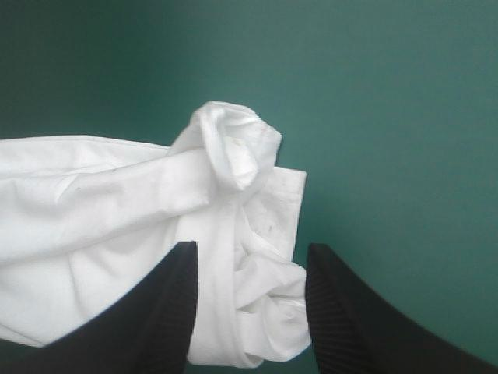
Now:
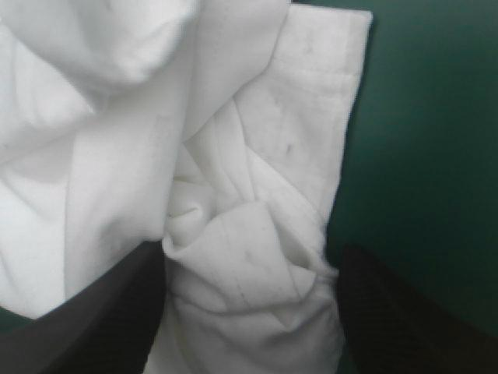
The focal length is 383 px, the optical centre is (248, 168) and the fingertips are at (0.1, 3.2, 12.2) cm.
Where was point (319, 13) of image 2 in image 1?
[287, 171]
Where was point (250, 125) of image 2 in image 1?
[251, 217]
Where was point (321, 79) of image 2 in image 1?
[288, 196]
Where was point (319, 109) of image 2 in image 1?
[287, 208]
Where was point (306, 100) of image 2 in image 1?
[281, 204]
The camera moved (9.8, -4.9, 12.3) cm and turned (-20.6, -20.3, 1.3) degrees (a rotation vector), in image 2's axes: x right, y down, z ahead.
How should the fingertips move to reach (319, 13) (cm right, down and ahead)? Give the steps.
In image 1: (287, 171)
Lens distortion: small
Without the rotation = (287, 171) rotated by (20.6, 20.3, -1.3) degrees = (444, 15)
Parallax in x = 444 - 319 = 125 px
Pixels from centre = 444 - 248 = 196 px
Depth = (focal length · move right - pixels from centre · move ahead) / parallax = (383 · 9.8 - 196 · 12.3) / 125 = (3753.4 - 2410.8) / 125 = 1342.6 / 125 = 10.7 cm
Right of the camera = (x - centre x) · depth / focal length = (319 - 248) · 10.7 / 383 = 2.0 cm
Down from the camera = (y - centre y) · depth / focal length = (13 - 168) · 10.7 / 383 = -4.3 cm
From the fingertips = (right, down, depth) - fingertips = (2.0, -4.3, 10.7) - (0.1, 3.2, 12.2) = (1.9, -7.5, -1.5) cm
Between the fingers? no
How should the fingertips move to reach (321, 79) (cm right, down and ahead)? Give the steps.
In image 1: (288, 196)
Lens distortion: small
Without the rotation = (288, 196) rotated by (20.6, 20.3, -1.3) degrees = (443, 46)
Parallax in x = 443 - 321 = 122 px
Pixels from centre = 443 - 248 = 195 px
Depth = (focal length · move right - pixels from centre · move ahead) / parallax = (383 · 9.8 - 195 · 12.3) / 122 = (3753.4 - 2398.5) / 122 = 1354.9 / 122 = 11.1 cm
Right of the camera = (x - centre x) · depth / focal length = (321 - 248) · 11.1 / 383 = 2.1 cm
Down from the camera = (y - centre y) · depth / focal length = (79 - 168) · 11.1 / 383 = -2.6 cm
From the fingertips = (right, down, depth) - fingertips = (2.1, -2.6, 11.1) - (0.1, 3.2, 12.2) = (2.0, -5.8, -1.1) cm
Between the fingers? no
